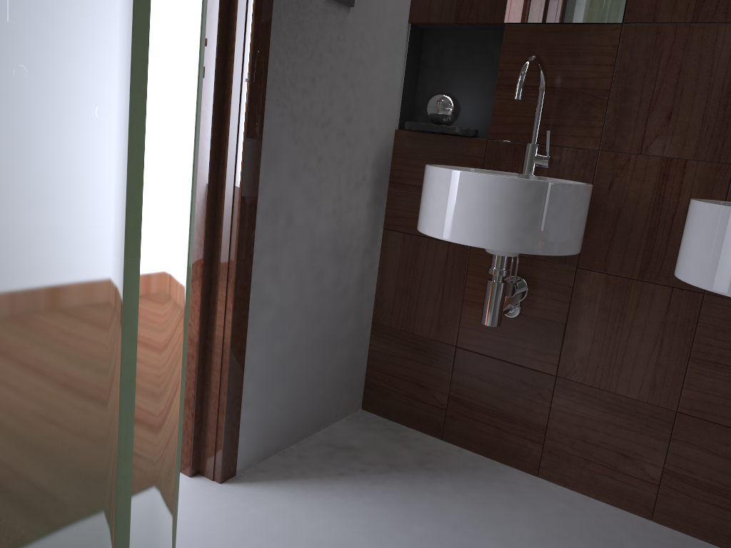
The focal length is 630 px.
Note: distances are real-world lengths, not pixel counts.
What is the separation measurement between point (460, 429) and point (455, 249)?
0.57 m

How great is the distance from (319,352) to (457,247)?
1.72ft

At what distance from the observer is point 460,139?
188 centimetres

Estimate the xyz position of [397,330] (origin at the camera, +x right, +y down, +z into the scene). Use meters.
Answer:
(0.10, 0.18, 2.08)

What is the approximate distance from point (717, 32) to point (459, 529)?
4.41 feet

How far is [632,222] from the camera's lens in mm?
1643

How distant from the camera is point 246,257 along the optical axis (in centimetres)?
155

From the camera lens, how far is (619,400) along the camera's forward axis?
1.71 metres

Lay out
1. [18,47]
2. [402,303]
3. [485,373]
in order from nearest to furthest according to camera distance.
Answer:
[18,47] < [485,373] < [402,303]

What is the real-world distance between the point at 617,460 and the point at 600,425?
0.10m

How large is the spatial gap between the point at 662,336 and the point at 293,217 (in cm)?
101

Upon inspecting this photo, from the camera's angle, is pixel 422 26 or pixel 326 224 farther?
pixel 422 26

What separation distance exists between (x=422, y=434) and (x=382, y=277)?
527mm

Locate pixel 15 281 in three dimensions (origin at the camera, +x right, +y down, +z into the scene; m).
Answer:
(-0.17, 0.00, 0.31)

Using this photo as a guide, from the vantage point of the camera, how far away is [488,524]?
160cm

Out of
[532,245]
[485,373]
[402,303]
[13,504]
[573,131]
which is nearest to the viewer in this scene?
[13,504]

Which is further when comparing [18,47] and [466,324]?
[466,324]

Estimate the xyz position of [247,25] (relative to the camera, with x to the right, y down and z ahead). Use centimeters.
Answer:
(-26, -56, 142)

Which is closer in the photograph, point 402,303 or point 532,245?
point 532,245

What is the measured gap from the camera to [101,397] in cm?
37

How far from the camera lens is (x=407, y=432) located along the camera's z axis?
81.2 inches

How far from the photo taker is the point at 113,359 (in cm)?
37

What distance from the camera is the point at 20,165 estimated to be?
0.30m
